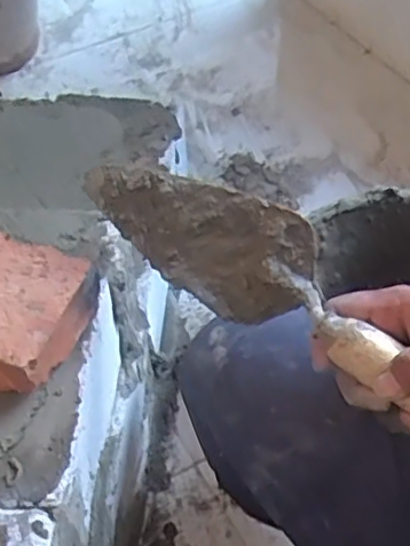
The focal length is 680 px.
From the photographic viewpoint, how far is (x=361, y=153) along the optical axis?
1083 mm

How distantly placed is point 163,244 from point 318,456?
0.607ft

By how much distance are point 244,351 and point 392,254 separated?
1.193 ft

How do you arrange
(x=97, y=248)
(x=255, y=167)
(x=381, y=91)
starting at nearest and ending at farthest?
(x=97, y=248) < (x=255, y=167) < (x=381, y=91)

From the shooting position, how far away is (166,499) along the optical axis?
728mm

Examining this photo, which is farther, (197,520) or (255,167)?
(255,167)

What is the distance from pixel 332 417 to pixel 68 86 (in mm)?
882

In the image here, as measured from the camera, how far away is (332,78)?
1.203 meters

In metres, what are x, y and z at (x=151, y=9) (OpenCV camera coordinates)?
(-0.102, -0.496, 1.326)

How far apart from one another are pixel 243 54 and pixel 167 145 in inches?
18.08

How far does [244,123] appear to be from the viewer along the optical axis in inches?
44.22

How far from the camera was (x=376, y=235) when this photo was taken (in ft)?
2.679

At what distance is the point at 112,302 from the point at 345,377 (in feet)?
0.662

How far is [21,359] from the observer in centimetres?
41.5

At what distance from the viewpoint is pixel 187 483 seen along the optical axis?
74.0 cm

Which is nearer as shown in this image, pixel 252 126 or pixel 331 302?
pixel 331 302

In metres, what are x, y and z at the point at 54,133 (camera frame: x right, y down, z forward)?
(-0.192, -0.176, 0.872)

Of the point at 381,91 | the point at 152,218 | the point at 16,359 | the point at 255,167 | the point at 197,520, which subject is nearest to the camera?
the point at 16,359

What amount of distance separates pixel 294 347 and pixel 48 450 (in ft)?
0.651

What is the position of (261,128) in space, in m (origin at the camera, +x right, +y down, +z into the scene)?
(0.089, -0.229, 1.114)

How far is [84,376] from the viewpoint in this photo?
471mm

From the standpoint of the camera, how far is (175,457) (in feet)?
2.489
